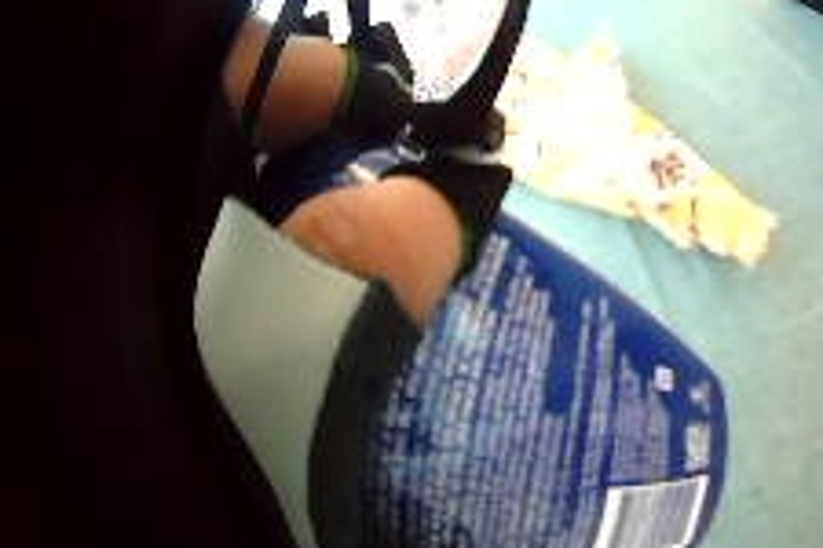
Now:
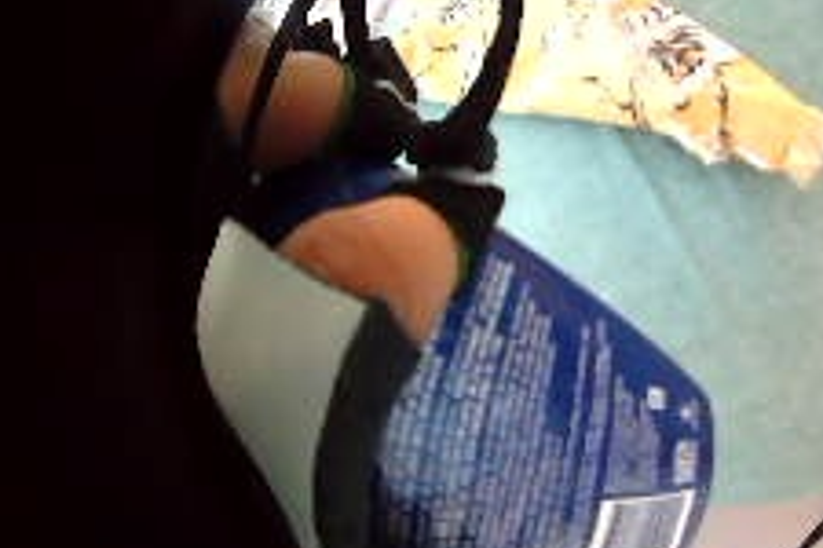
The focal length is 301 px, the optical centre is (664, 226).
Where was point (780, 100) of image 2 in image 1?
[735, 203]
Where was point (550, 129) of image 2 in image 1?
[577, 213]
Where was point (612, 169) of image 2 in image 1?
[617, 252]
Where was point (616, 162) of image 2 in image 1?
[622, 244]
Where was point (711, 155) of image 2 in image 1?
[683, 242]
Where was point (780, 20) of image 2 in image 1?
[752, 141]
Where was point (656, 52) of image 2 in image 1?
[653, 168]
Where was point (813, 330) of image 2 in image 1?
[769, 393]
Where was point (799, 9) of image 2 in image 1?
[767, 131]
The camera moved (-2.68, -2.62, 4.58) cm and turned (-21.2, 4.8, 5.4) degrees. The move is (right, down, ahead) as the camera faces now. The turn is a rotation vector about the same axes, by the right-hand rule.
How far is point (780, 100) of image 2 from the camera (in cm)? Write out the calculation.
In image 1: (735, 203)
Lens distortion: too large to triangulate
Depth by eye ≈ 11.7 cm
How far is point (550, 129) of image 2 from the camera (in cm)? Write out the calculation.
In image 1: (577, 213)
Lens distortion: too large to triangulate
Depth by eye ≈ 17.9 cm
